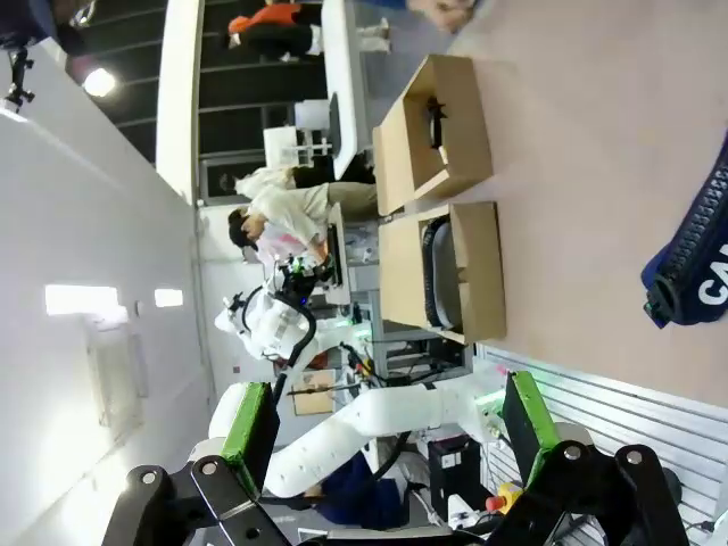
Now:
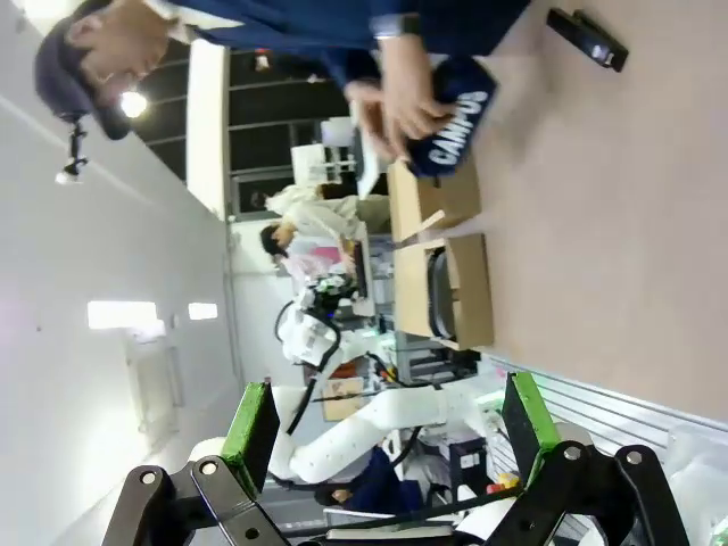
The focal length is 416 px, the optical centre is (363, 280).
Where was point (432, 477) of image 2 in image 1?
[410, 476]
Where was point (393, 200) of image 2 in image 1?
[378, 168]
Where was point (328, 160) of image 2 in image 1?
[300, 144]
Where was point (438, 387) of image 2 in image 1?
[430, 386]
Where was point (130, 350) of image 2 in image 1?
[90, 338]
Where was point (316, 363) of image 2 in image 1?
[286, 355]
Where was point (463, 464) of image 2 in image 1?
[444, 464]
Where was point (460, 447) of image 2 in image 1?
[439, 445]
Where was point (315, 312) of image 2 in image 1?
[286, 296]
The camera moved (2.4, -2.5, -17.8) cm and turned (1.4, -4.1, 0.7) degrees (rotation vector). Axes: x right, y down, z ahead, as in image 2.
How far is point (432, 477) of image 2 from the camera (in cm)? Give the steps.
Match in image 1: (410, 476)
Lens distortion: too large to triangulate
Depth by eye ≈ 275.8 cm
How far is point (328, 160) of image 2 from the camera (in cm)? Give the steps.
Match in image 1: (300, 144)
Lens distortion: small
Corrected for the turn = (300, 144) rotated by (-1.4, 4.1, -0.7) degrees = (329, 157)
Disparity in y = 157 - 160 = -3 px, too small to triangulate
Depth by eye ≈ 574.5 cm
